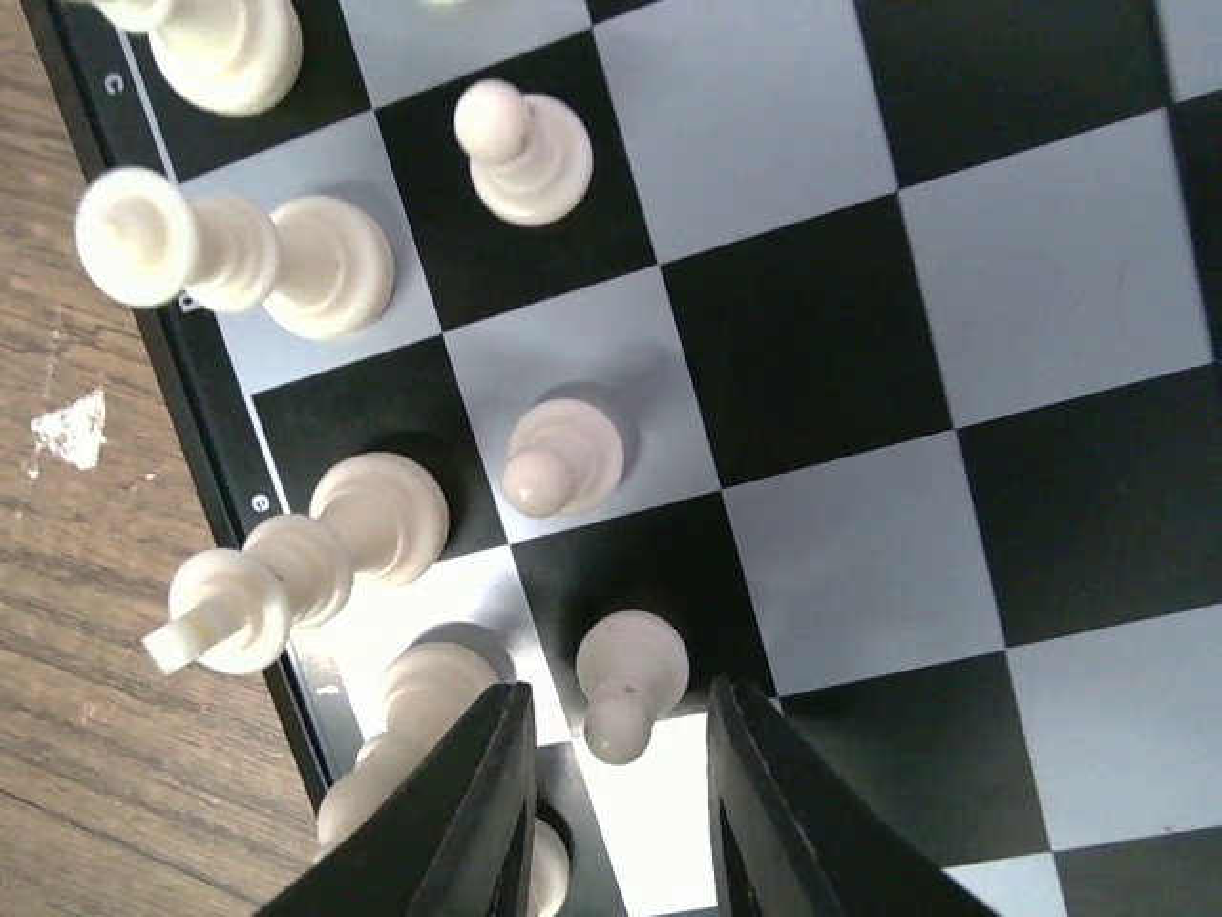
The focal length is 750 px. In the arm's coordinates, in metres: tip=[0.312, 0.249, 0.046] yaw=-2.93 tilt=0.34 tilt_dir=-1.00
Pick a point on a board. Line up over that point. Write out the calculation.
Board: at (881, 281)
Where the gripper would land: (619, 727)
Error right in the picture ≈ 0.033 m
Error up in the picture ≈ 0.056 m
Picture right, in the arm's axes = (cos(yaw), sin(yaw)) = (cos(-2.93), sin(-2.93)) = (-0.978, -0.210)
Picture up, in the arm's axes = (-sin(yaw), cos(yaw)) = (0.210, -0.978)
Move = error right × picture right + error up × picture up = 0.033 × (-0.978, -0.210) + 0.056 × (0.210, -0.978) = (-0.021, -0.062) m
New position = tip + move = (0.312, 0.249) + (-0.021, -0.062) = (0.291, 0.187) m
Length of the move = √((-0.021)² + (-0.062)²) = 0.065 m
Already lined up (within 0.02 m)? 0.065 ≥ 0.02, so no
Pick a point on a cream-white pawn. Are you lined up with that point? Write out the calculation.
Cream-white pawn: at (562, 457)
Where the gripper would land: (619, 727)
Error right in the picture ≈ -0.006 m
Error up in the picture ≈ 0.036 m
Picture right, in the arm's axes = (cos(yaw), sin(yaw)) = (cos(-2.93), sin(-2.93)) = (-0.978, -0.210)
Picture up, in the arm's axes = (-sin(yaw), cos(yaw)) = (0.210, -0.978)
Move = error right × picture right + error up × picture up = -0.006 × (-0.978, -0.210) + 0.036 × (0.210, -0.978) = (0.013, -0.034) m
New position = tip + move = (0.312, 0.249) + (0.013, -0.034) = (0.325, 0.215) m
Length of the move = √(0.013² + (-0.034)²) = 0.036 m
Lined up (within 0.02 m)? 0.036 ≥ 0.02, so no
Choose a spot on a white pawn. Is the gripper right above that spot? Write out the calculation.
White pawn: at (524, 142)
Where the gripper would land: (619, 727)
Error right in the picture ≈ -0.010 m
Error up in the picture ≈ 0.070 m
Picture right, in the arm's axes = (cos(yaw), sin(yaw)) = (cos(-2.93), sin(-2.93)) = (-0.978, -0.210)
Picture up, in the arm's axes = (-sin(yaw), cos(yaw)) = (0.210, -0.978)
Move = error right × picture right + error up × picture up = -0.010 × (-0.978, -0.210) + 0.070 × (0.210, -0.978) = (0.024, -0.066) m
New position = tip + move = (0.312, 0.249) + (0.024, -0.066) = (0.336, 0.183) m
Length of the move = √(0.024² + (-0.066)²) = 0.070 m
Lined up (within 0.02 m)? 0.070 ≥ 0.02, so no
